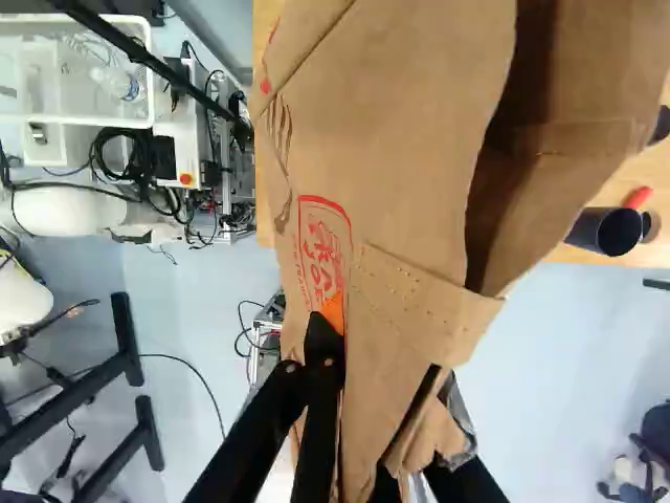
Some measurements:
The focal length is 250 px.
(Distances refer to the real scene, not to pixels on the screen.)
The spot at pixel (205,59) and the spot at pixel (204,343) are 1.46 m apart.
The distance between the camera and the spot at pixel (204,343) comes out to 1.46 m.
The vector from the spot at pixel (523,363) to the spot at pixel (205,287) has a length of 1.89 m.
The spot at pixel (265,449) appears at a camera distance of 0.10 m.
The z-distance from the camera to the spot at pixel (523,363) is 1.49 m.
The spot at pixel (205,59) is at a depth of 1.16 m.
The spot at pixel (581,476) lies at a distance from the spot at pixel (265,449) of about 2.72 m.
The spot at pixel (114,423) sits 1.59 m from the camera.
